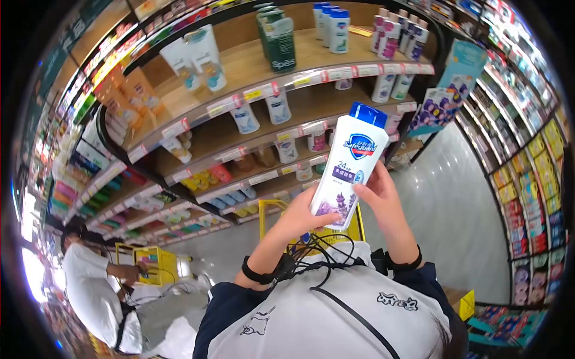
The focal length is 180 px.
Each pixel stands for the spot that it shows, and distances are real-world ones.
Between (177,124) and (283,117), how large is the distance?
1.190 ft

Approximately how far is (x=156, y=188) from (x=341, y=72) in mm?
845

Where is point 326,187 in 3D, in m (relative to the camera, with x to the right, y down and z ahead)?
(0.048, -0.001, 0.279)

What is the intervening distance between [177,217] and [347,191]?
1.233m

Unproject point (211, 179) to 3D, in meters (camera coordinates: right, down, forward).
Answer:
(-0.408, -0.039, 0.833)

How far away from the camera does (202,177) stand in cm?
77.1

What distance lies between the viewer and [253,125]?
61.1cm

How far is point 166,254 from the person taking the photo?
106.0 centimetres

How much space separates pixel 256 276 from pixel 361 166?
0.279 meters

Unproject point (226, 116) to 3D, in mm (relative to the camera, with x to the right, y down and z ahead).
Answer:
(-258, -267, 620)

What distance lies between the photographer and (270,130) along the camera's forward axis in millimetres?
644

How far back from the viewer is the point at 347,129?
9.37 inches

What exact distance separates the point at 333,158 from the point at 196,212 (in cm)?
115.0

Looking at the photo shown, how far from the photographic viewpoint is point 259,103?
0.633m

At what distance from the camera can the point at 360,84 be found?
0.666 meters

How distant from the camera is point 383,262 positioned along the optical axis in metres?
0.331

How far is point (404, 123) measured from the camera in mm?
788
